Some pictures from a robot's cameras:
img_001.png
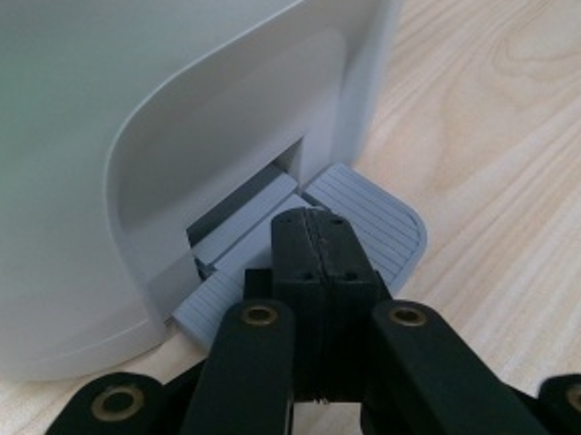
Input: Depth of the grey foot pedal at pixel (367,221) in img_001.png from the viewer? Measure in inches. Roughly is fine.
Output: It's roughly 5 inches from the lens.
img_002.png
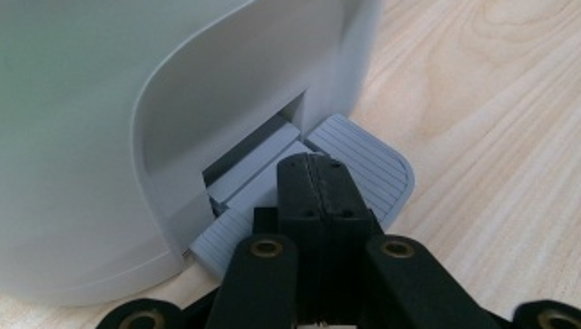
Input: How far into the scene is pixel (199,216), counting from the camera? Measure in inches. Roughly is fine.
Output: Its depth is about 4 inches.
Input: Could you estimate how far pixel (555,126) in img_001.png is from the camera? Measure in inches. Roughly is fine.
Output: About 7 inches from the camera.
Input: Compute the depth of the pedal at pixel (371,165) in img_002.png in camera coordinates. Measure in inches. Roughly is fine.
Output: The depth is 5 inches.
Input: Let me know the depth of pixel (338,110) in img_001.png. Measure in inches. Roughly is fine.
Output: That's 5 inches.
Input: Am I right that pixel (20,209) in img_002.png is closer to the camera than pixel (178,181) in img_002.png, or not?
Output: yes
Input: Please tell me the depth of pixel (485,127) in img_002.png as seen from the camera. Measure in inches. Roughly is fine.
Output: About 6 inches.
